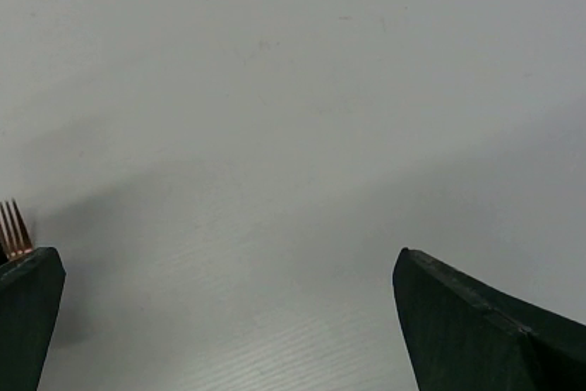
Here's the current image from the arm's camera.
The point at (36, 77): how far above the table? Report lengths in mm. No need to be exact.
~0 millimetres
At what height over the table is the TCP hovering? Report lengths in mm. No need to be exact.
~210 millimetres
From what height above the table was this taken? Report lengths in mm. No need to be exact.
~348 millimetres
